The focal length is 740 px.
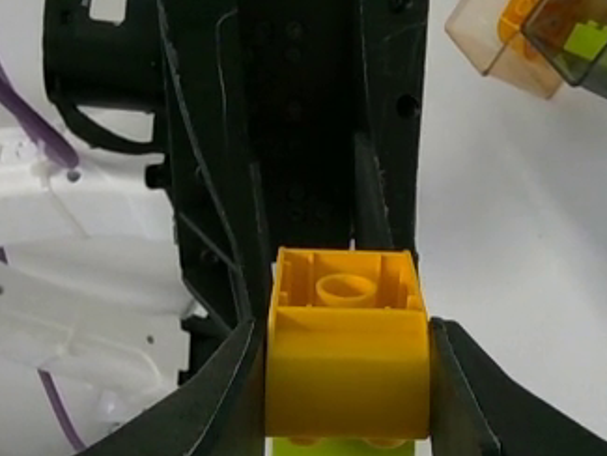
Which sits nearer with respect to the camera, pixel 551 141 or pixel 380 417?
pixel 380 417

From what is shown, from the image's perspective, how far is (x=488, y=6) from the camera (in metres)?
0.539

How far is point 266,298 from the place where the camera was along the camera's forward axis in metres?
0.201

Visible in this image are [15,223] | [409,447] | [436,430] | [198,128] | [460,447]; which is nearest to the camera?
[460,447]

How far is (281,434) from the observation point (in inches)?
5.45

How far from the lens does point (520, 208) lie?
527 millimetres

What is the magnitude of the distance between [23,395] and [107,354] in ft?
2.151

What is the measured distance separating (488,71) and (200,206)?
0.324 meters

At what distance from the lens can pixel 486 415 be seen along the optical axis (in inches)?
3.55

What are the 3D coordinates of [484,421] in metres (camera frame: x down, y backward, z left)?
(0.024, -0.089, -0.022)

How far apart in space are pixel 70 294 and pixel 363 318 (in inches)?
17.32

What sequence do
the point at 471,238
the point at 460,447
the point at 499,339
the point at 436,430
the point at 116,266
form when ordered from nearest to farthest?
the point at 460,447, the point at 436,430, the point at 499,339, the point at 471,238, the point at 116,266

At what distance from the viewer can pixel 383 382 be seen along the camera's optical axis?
13.6 centimetres

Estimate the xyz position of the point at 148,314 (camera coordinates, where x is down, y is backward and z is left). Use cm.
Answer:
(6.8, -58.5, 12.0)

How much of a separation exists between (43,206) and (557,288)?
318mm

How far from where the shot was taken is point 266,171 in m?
0.254

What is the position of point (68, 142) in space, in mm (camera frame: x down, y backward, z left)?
(-44, -387, 120)

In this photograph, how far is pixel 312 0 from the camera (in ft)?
0.763

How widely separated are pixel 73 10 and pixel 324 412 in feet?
0.728

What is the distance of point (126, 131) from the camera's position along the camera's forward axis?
367mm

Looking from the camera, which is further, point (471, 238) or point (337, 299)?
point (471, 238)

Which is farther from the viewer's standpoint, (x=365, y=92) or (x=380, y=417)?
(x=365, y=92)

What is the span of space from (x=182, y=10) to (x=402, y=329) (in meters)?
0.124
